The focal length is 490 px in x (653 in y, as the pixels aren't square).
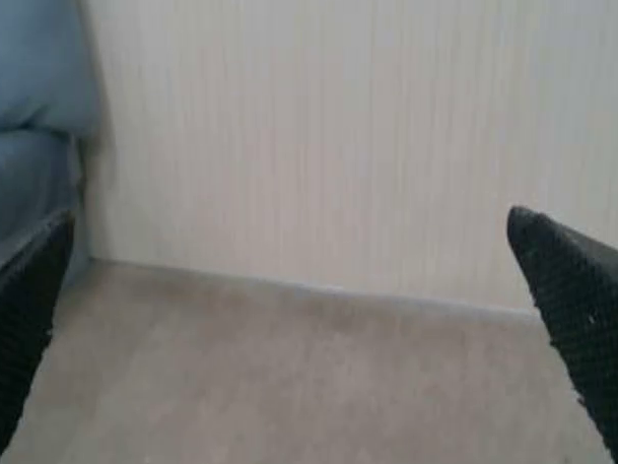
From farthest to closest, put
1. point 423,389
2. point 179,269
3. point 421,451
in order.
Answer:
point 179,269 > point 423,389 > point 421,451

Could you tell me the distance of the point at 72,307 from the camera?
1.043 m

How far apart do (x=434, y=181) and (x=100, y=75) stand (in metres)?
0.716

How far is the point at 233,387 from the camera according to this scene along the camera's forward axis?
2.841ft

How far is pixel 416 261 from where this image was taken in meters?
1.025

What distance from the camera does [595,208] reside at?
0.926 metres

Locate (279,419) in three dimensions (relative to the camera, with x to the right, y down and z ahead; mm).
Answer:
(-50, 230, 815)

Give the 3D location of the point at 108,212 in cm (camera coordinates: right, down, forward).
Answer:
(-48.5, -3.5, 114.8)

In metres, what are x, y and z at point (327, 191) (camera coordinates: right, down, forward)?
(0.035, -0.062, 1.016)

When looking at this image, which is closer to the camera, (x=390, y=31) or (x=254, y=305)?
(x=390, y=31)

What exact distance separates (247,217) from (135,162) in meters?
0.275

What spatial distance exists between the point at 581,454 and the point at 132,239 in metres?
0.931

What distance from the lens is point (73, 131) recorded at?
0.999 meters

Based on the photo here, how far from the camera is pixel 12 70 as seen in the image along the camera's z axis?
0.908 metres

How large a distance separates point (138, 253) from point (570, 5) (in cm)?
94.1

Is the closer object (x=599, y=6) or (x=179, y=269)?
(x=599, y=6)

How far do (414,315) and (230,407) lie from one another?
0.404 metres

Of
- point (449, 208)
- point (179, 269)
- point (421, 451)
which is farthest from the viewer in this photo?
point (179, 269)

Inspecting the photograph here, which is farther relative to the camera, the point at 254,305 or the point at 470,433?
the point at 254,305

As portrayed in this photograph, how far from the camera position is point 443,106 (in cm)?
91.7

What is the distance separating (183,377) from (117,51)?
0.533 meters

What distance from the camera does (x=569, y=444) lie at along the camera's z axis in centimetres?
78.8

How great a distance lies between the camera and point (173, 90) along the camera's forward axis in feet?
3.320
